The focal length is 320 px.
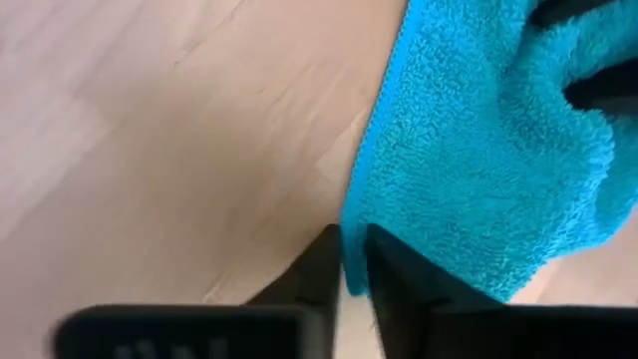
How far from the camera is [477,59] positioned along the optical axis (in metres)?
0.116

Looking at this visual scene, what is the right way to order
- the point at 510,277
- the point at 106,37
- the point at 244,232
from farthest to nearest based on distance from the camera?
the point at 510,277
the point at 244,232
the point at 106,37

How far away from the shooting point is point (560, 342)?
0.036 meters

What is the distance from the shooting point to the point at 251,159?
3.66 inches

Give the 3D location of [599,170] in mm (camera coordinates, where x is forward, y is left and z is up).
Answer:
(119, -104, 5)

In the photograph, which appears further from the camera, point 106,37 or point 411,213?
point 411,213

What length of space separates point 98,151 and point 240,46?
4.4cm

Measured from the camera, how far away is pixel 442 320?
2.08 inches

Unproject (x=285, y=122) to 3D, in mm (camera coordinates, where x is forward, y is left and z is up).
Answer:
(95, 11, 18)

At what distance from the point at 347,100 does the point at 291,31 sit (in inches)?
1.03

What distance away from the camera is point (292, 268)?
0.071m

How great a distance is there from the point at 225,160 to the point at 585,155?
0.128m

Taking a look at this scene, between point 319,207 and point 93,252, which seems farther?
point 319,207

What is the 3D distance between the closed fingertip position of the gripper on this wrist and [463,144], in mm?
53

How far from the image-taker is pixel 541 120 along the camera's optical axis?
0.119 meters

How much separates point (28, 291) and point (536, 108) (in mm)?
165

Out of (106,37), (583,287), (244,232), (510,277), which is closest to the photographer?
(106,37)

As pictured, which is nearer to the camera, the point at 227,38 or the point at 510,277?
the point at 227,38

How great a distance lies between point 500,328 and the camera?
3.8 cm

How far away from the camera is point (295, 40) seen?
0.092 metres

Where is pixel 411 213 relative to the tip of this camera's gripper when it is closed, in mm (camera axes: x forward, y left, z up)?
(1, -20, 9)

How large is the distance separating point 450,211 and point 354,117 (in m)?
0.048

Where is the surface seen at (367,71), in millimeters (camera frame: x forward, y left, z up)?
(103, -15, 36)

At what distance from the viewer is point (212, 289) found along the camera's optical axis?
0.312 ft

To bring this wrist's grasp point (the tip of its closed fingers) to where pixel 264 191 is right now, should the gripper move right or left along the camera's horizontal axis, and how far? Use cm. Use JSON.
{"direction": "left", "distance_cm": 2.7}

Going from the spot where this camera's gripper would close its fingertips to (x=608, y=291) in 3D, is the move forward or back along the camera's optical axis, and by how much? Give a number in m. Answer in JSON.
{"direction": "forward", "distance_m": 0.087}

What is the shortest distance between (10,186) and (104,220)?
0.020 m
